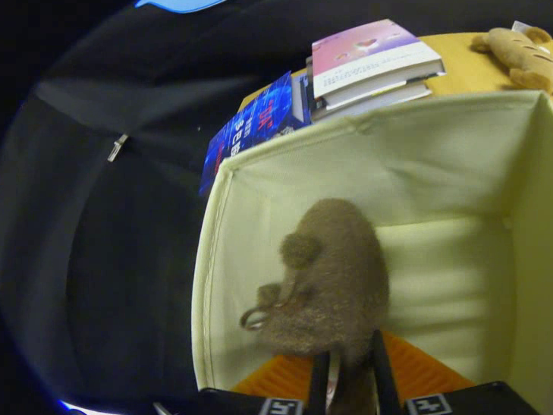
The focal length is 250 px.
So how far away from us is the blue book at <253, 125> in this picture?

39.1 cm

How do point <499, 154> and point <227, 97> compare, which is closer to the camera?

point <499, 154>

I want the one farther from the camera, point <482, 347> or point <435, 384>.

point <482, 347>

